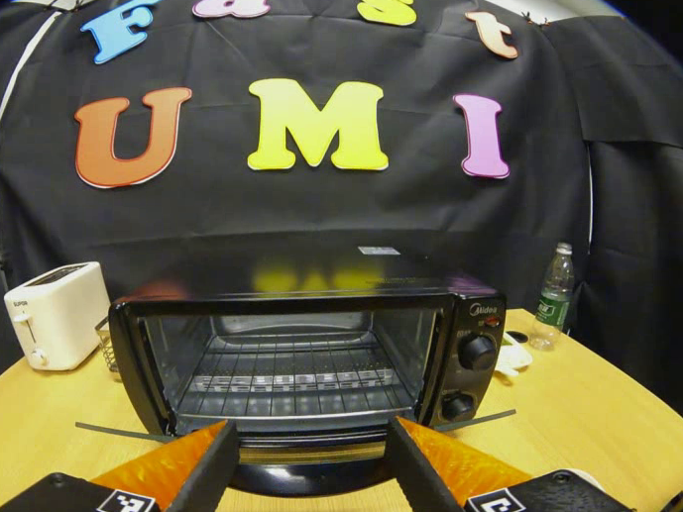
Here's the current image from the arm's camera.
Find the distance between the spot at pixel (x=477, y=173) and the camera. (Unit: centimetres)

The depth is 73.4 cm.

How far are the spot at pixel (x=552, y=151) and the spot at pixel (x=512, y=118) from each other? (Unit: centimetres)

About 17.1 cm apart.

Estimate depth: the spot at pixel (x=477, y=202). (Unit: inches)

It's about 29.1 in away.

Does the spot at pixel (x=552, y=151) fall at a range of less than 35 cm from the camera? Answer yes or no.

No.

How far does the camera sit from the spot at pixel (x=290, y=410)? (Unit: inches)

Depth: 10.2 in.

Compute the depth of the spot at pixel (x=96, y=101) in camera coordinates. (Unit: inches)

Estimated at 20.2 in.

